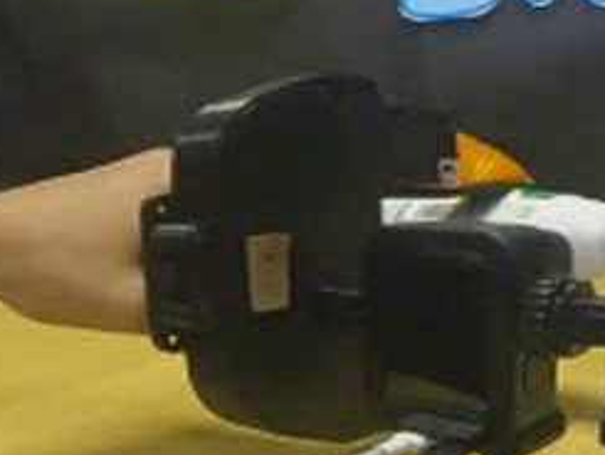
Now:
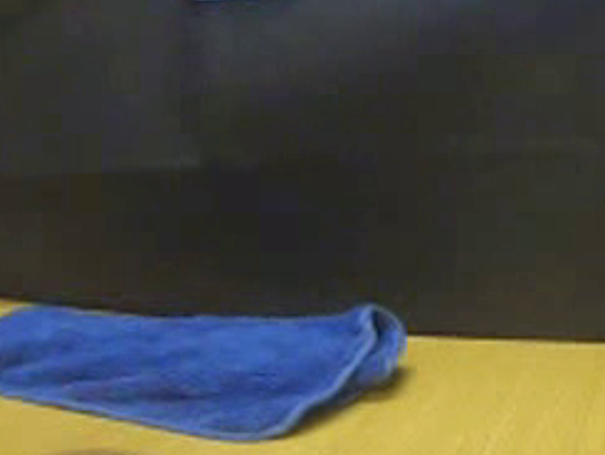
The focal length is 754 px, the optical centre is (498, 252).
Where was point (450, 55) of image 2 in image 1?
[603, 67]
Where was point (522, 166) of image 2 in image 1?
out of view
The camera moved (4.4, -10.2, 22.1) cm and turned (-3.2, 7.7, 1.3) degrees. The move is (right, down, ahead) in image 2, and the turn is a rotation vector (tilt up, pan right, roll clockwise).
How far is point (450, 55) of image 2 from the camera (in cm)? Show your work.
Same point in image 1: (603, 67)
Lens distortion: too large to triangulate
Depth ≈ 57.5 cm
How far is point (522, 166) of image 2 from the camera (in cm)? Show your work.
Same point in image 1: out of view, so can't triangulate
Depth ≈ 58.9 cm
